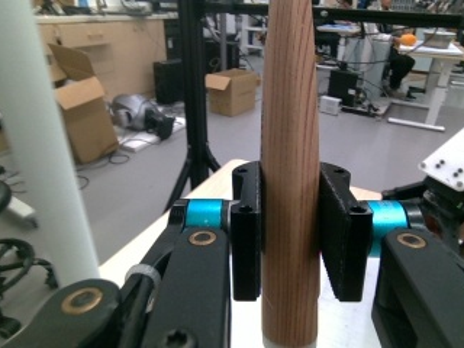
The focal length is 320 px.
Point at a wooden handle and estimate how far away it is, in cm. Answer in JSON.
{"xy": [289, 155], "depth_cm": 9.2}
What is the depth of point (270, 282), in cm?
9.7
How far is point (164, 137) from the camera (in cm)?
249.7
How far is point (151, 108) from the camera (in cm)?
252.7
